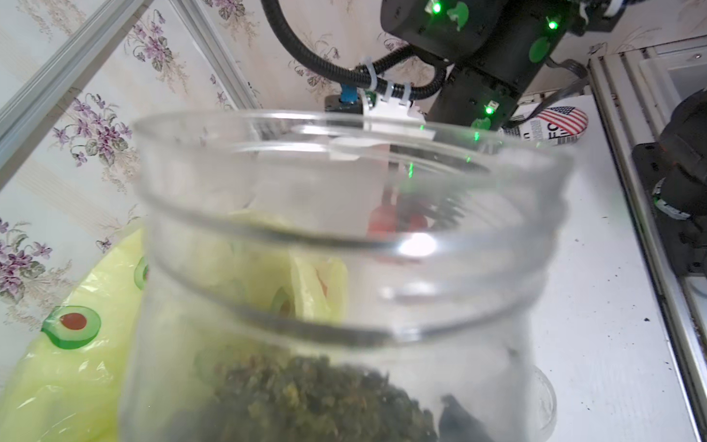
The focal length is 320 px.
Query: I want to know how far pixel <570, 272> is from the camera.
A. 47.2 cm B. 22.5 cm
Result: A
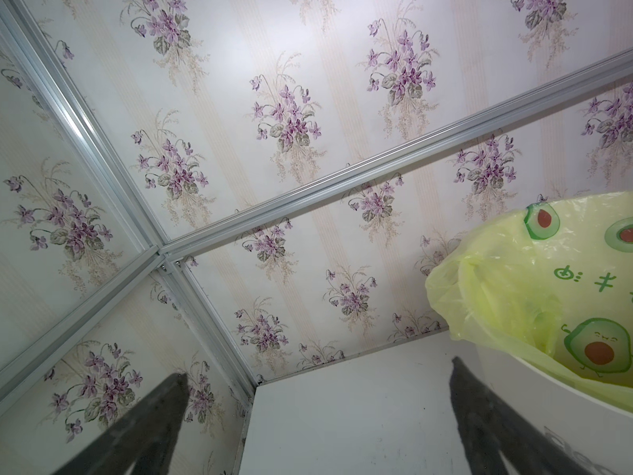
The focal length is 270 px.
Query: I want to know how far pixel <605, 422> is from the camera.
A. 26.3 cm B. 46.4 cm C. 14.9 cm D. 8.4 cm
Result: C
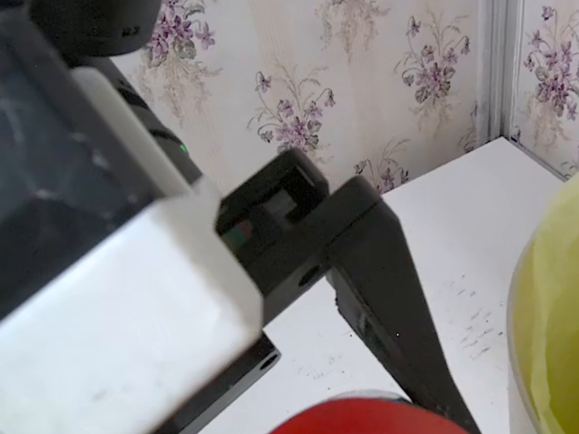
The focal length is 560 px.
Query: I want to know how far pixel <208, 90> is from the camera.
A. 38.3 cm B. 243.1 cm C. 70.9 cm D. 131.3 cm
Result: C
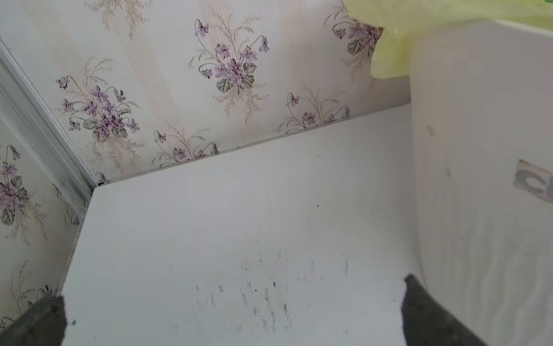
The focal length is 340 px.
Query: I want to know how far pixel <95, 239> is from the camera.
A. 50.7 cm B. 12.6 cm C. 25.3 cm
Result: A
